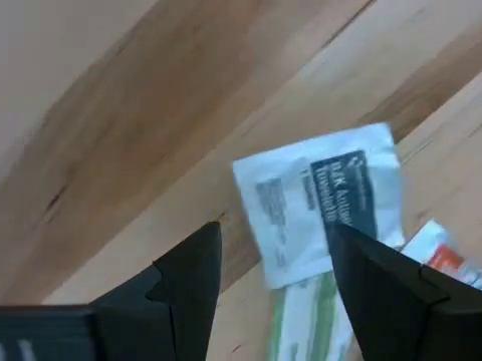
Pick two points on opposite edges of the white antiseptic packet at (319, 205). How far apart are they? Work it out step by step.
Actual size ~ 5.8 cm
Opposite edges: (251, 226), (399, 181)
Apparent size = sqrt((399 - 251)**2 + (226 - 181)**2) = 155 px
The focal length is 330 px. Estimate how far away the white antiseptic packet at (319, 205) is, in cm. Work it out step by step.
Distance = focal length * actual size / apparent size = 330 * 5.8 / 155 = 12.3 cm
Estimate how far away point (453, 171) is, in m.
0.125
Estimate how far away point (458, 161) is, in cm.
12.4
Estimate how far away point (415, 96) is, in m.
0.114
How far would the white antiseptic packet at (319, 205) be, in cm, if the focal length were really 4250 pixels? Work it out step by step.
Distance = focal length * actual size / apparent size = 4250 * 5.8 / 155 = 159.0 cm
